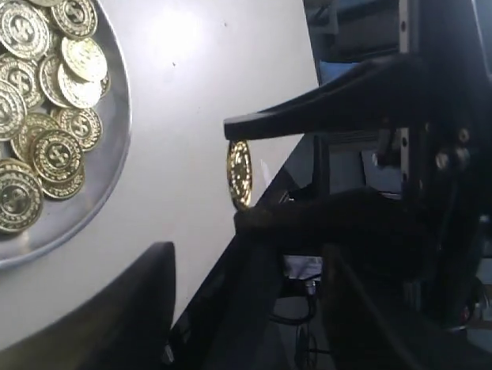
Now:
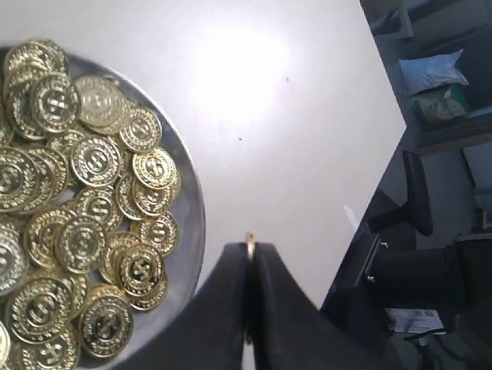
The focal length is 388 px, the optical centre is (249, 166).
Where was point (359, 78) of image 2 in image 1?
[289, 50]
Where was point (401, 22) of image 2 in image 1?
[330, 19]
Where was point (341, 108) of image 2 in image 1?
[270, 70]
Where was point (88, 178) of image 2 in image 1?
[11, 44]
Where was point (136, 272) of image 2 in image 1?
[52, 156]
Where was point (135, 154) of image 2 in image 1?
[65, 37]
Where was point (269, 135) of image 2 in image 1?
[202, 71]
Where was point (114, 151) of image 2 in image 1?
[42, 26]
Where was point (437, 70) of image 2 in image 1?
hidden
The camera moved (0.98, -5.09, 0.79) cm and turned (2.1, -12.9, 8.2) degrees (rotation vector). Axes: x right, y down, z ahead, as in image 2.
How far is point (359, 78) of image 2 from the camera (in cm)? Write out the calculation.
Same point in image 1: (289, 50)
Lens distortion: small
With the camera's turn undone = (289, 50) rotated by (-2.1, 12.9, -8.2) degrees = (363, 49)
Shift in y = 49 - 78 = -29 px
Pixels from centre = 49 - 166 = -117 px
Depth = (focal length * move down - pixels from centre * move ahead) / shift = (388 * (-5.09) - (-117) * 0.79) / (-29) = (-1974.92 - (-92.43)) / (-29) = -1882.49 / (-29) = 64.9 cm
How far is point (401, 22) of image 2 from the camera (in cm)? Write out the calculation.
Same point in image 1: (330, 19)
Lens distortion: small
With the camera's turn undone = (330, 19) rotated by (-2.1, 12.9, -8.2) degrees = (402, 8)
Shift in y = 8 - 22 = -14 px
Pixels from centre = 8 - 166 = -158 px
Depth = (focal length * move down - pixels from centre * move ahead) / shift = (388 * (-5.09) - (-158) * 0.79) / (-14) = (-1974.92 - (-124.82)) / (-14) = -1850.1 / (-14) = 132.2 cm
